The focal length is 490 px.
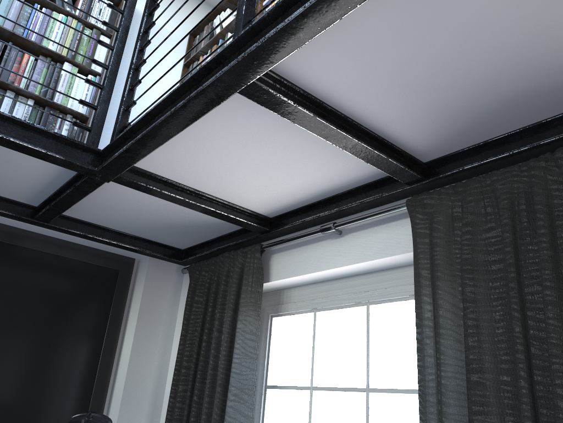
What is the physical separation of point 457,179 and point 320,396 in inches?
43.3

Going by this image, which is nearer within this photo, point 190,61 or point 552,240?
point 552,240

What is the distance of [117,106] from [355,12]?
2.30 m

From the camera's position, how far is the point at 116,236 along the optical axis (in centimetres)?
281

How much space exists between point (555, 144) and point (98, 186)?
67.5 inches

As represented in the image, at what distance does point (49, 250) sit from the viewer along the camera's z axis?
271 cm

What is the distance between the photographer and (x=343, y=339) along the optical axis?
2105 mm

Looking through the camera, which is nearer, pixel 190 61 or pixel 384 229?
pixel 384 229

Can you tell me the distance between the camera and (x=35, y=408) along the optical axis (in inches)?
97.2

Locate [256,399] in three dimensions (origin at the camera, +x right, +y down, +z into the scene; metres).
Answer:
(-0.12, 1.01, 2.38)

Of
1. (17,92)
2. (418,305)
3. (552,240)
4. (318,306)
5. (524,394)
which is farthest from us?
(17,92)

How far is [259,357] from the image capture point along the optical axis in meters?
2.46

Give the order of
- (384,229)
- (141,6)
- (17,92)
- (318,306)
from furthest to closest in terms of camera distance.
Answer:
(141,6) > (17,92) > (318,306) > (384,229)

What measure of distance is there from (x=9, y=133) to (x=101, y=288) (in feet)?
4.41

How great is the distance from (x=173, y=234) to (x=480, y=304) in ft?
5.98

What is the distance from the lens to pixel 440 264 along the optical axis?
1552mm

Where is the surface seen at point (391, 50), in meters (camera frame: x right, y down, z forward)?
(0.28, -0.37, 1.26)

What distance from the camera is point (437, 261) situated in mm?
1562

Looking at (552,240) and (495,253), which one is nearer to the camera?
(552,240)

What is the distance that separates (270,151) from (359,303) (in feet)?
2.55

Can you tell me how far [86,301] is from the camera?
277cm

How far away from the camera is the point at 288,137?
5.58ft

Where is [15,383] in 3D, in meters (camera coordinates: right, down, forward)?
(-1.33, 0.96, 2.44)
